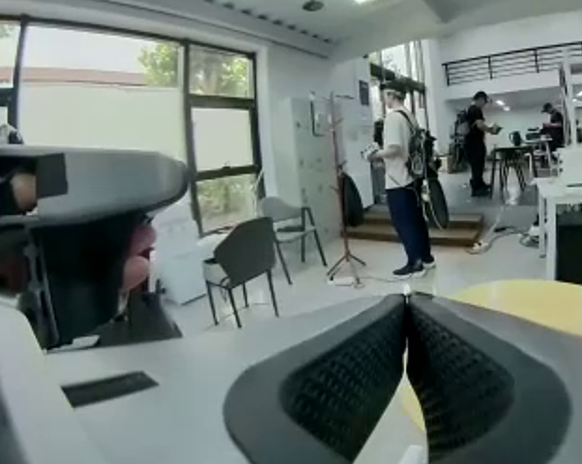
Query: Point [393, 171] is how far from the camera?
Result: 2.16 m
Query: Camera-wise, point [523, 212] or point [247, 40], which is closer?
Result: point [523, 212]
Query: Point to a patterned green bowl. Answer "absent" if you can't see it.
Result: absent
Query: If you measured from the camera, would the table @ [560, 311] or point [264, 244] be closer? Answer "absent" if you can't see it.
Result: the table @ [560, 311]
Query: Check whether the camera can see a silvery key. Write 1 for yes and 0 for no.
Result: 0
